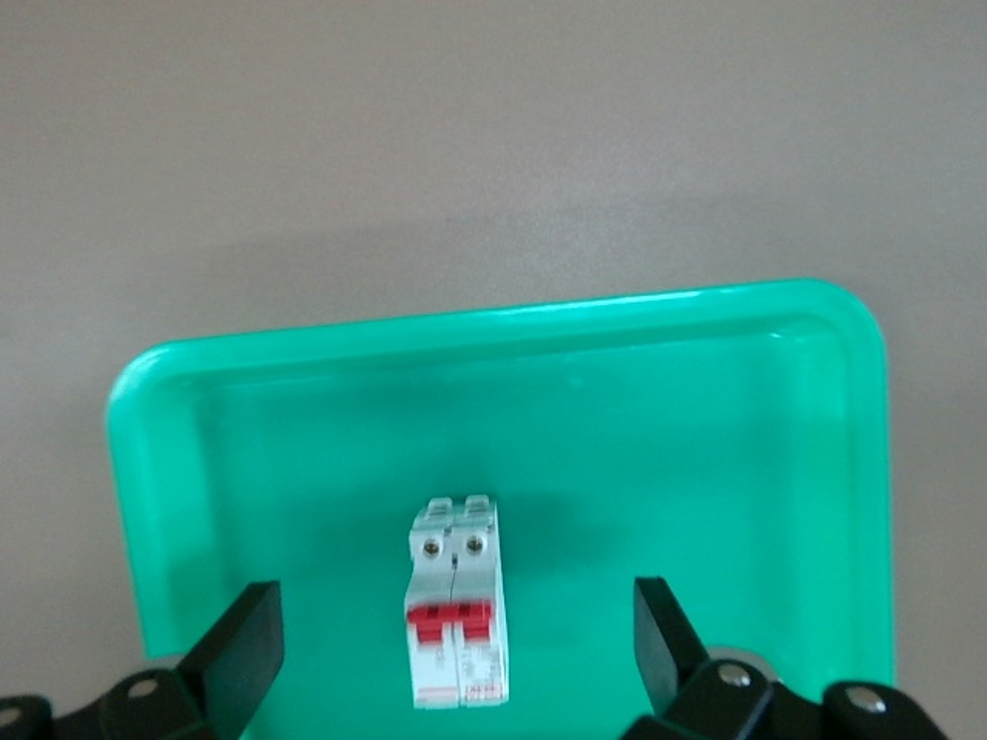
**Find how much the breaker is above or below the end effector axis, per the wrist camera.**
3.4 centimeters down

**How far must you still advance to be level with the breaker?**
5.8 centimeters

